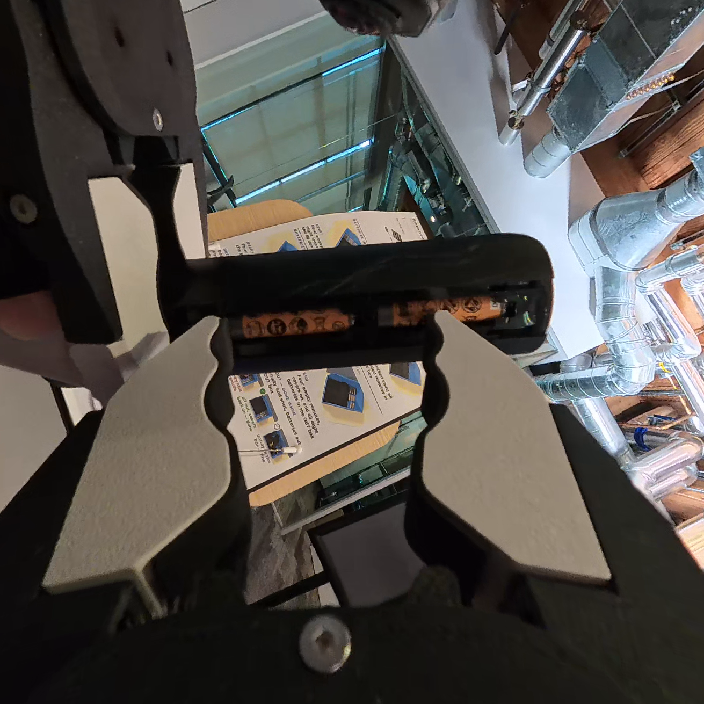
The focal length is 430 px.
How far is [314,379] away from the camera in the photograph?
511 millimetres

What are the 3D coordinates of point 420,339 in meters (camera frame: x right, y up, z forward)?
(0.022, 0.005, 0.144)

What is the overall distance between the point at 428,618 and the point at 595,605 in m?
0.024

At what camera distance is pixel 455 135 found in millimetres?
2987

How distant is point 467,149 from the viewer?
298.1 centimetres

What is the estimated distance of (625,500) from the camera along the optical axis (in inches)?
2.93

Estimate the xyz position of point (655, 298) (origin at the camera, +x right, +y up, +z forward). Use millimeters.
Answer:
(1690, 307, 2509)

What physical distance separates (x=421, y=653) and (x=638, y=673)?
0.086 feet

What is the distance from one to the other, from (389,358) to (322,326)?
2.6 centimetres

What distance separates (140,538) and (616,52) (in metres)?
2.623

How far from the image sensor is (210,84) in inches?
124.37

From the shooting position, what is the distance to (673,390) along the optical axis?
3028 mm

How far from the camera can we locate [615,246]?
256.4 centimetres

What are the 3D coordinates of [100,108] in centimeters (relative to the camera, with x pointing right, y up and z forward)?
(-5.7, 5.5, 9.3)

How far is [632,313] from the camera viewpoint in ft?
8.703

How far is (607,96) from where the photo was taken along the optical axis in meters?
2.114

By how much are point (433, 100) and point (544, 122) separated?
798mm
